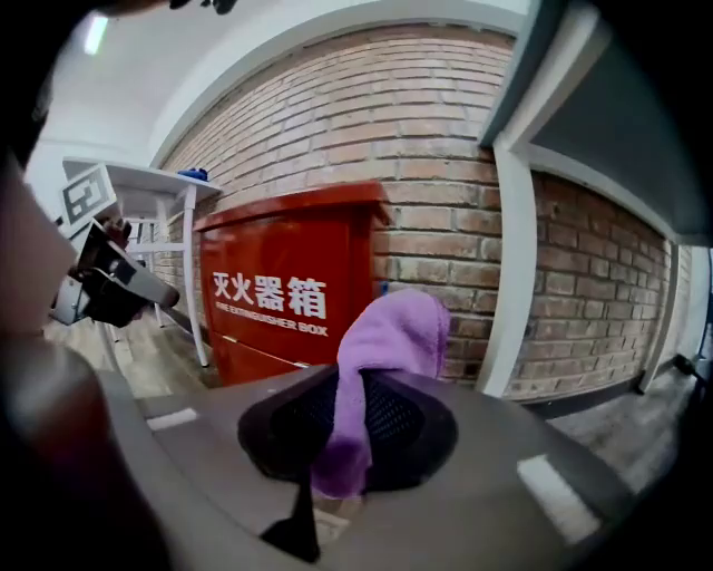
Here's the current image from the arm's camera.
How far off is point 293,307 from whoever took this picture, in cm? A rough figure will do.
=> 19cm.
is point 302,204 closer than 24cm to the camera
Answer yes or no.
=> yes
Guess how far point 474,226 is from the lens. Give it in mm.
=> That's 304mm.
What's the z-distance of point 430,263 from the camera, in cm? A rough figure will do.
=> I'd estimate 35cm.
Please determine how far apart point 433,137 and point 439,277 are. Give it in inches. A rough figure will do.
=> About 13in, straight-line.
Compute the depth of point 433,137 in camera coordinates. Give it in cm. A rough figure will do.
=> Depth: 30cm.
